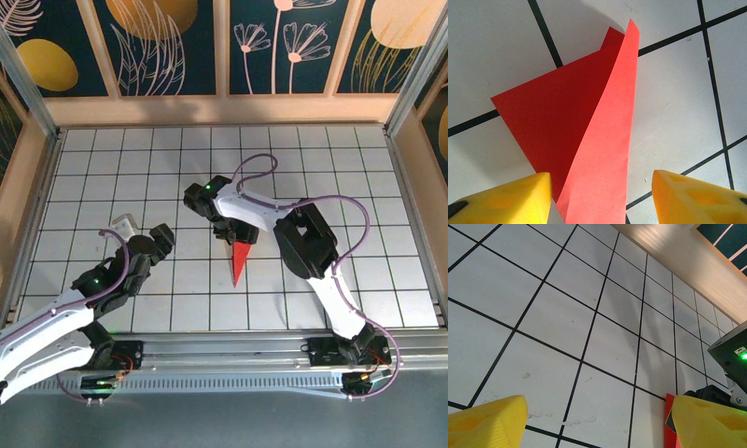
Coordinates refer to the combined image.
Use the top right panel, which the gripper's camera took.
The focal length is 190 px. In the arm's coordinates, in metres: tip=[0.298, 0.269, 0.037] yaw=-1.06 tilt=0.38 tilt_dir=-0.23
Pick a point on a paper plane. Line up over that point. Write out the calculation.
Paper plane: pixel (565, 117)
Going straight down, the gripper lands at: (594, 168)
Gap right in the image ~ -0.015 m
Gap up in the image ~ 0.030 m
Image right, in the arm's axes = (cos(yaw), sin(yaw)) = (cos(-1.06), sin(-1.06)) = (0.489, -0.872)
Image up, in the arm's axes = (-sin(yaw), cos(yaw)) = (0.872, 0.489)
Move = gap right * image right + gap up * image up = -0.015 * (0.489, -0.872) + 0.030 * (0.872, 0.489) = (0.019, 0.028) m
Goal = tip + move = (0.298, 0.269) + (0.019, 0.028) = (0.317, 0.297) m
Length of the move = sqrt(0.019**2 + 0.028**2) = 0.034 m
Already lined up (within 0.02 m)? 0.034 >= 0.02, so no
